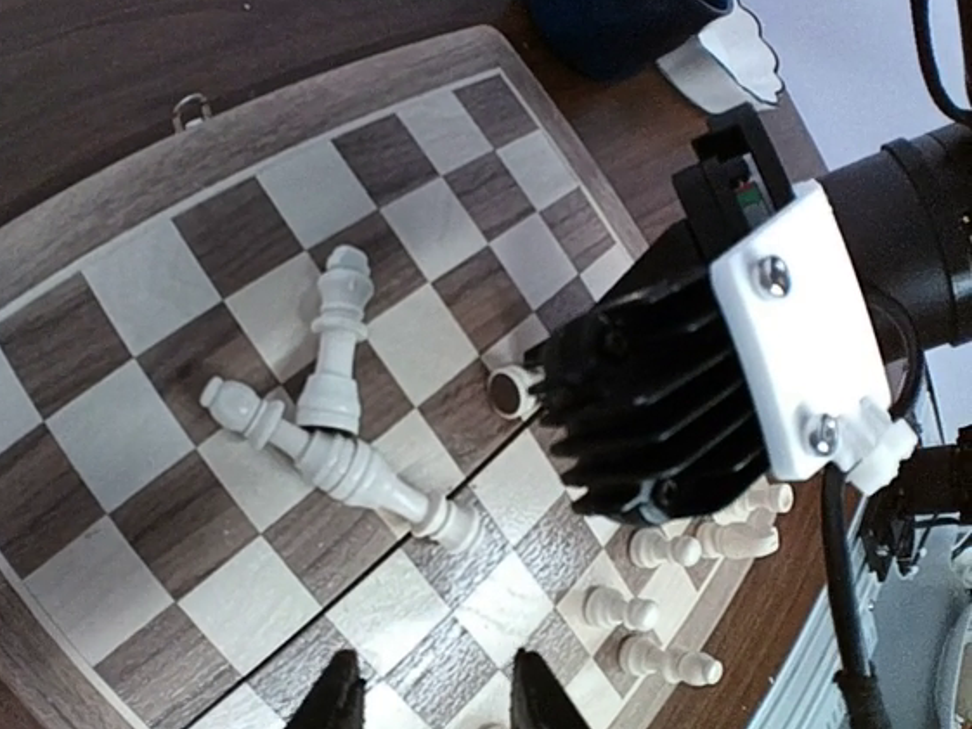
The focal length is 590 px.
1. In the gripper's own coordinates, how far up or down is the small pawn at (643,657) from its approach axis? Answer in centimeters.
9.2 cm down
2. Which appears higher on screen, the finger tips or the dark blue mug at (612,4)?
the dark blue mug at (612,4)
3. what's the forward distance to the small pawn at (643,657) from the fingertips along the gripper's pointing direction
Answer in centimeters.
7.2 cm
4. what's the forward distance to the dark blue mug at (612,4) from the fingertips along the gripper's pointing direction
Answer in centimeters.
23.2 cm
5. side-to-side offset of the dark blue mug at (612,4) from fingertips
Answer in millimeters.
85 mm to the right
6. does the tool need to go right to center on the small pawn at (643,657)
yes
